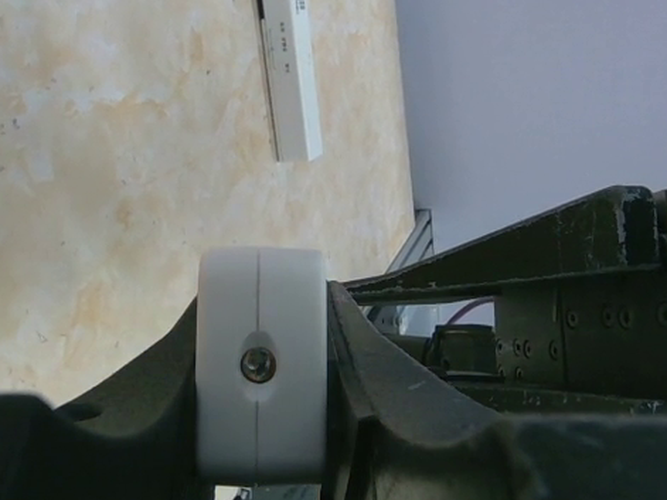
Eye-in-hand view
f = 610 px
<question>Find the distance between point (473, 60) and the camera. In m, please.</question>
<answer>0.759</answer>
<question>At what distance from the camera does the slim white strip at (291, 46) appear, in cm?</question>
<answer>40.6</answer>
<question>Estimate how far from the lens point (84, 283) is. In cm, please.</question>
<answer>26.6</answer>
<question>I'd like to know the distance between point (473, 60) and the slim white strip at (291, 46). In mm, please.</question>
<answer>417</answer>
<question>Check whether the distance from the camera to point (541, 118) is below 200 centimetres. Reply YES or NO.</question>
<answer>YES</answer>
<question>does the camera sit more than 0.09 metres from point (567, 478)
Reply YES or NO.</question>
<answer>NO</answer>
